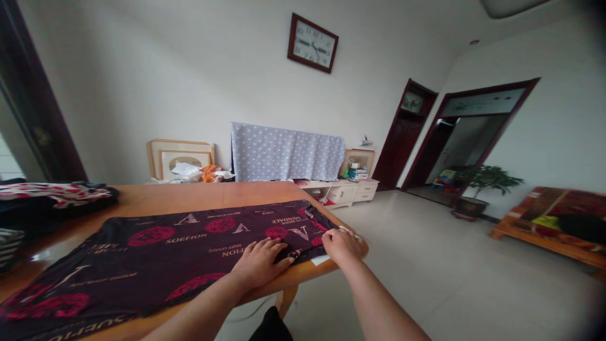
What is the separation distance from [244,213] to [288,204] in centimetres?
19.5

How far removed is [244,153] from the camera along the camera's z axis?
4.719ft

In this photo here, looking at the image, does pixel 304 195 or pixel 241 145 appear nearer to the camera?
pixel 304 195

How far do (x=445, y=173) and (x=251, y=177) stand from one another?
17.036 feet

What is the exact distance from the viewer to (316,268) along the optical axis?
38.9 cm

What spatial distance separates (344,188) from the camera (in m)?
2.043

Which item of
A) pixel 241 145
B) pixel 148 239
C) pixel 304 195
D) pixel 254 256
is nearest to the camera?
pixel 254 256

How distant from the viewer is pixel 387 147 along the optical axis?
2.971m

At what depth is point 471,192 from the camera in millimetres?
2382

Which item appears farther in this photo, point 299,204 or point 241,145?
point 241,145

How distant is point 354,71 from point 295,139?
1370 mm

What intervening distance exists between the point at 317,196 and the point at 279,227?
166.0 centimetres

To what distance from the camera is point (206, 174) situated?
139.8 centimetres

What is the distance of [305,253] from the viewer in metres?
0.422

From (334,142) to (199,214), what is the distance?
1.669 m

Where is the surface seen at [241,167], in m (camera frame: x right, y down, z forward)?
(-0.619, -0.093, 1.484)

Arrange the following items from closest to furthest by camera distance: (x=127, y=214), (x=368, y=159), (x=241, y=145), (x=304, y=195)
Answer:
1. (x=127, y=214)
2. (x=304, y=195)
3. (x=241, y=145)
4. (x=368, y=159)

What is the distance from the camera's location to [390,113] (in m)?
2.382

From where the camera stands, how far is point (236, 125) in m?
1.304

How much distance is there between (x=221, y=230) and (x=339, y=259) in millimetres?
376

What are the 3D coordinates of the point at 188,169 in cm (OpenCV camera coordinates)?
(-110.4, -7.0, 144.4)

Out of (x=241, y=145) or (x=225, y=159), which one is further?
(x=225, y=159)

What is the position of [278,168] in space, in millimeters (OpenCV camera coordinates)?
(-294, -93, 1676)
